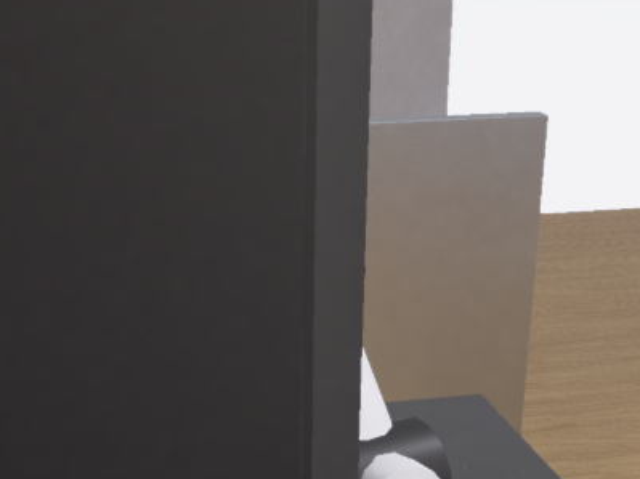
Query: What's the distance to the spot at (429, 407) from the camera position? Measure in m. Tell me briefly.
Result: 1.333 m.
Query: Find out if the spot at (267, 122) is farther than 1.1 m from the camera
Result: No
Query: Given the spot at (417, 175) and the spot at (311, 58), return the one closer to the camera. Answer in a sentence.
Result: The spot at (311, 58) is the nearer one.
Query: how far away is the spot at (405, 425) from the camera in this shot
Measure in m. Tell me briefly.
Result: 0.981 m.
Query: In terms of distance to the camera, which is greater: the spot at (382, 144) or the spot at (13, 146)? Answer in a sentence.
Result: That would be the spot at (382, 144).
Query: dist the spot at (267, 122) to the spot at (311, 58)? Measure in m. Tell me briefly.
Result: Around 0.040 m.
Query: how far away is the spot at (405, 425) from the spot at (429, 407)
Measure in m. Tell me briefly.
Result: About 0.359 m, straight-line.
